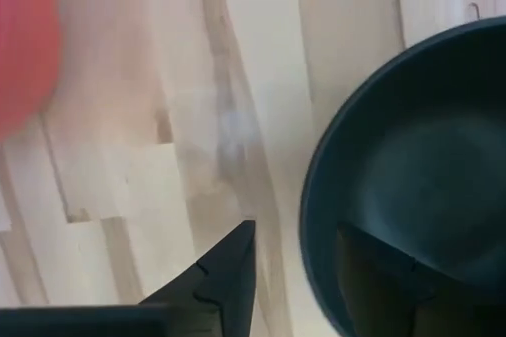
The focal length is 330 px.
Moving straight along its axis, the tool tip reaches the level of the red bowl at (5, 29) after 4.3 centimetres.
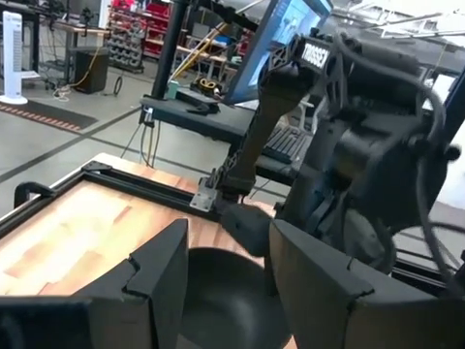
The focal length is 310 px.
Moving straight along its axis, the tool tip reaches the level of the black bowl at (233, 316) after 22.4 centimetres.
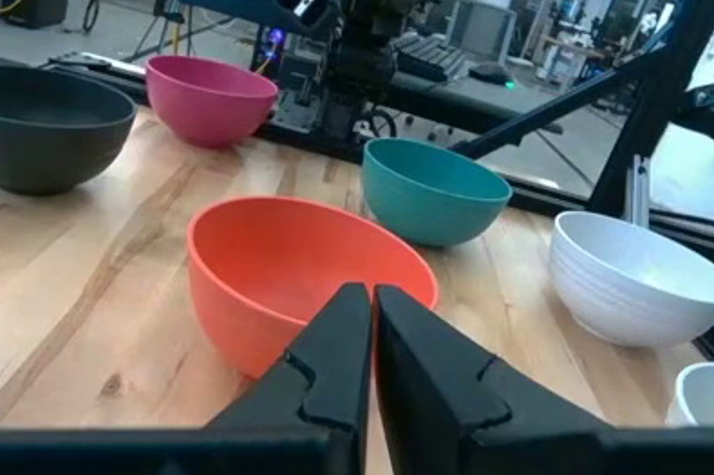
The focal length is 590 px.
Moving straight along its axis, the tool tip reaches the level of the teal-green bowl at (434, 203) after 37.4 centimetres.
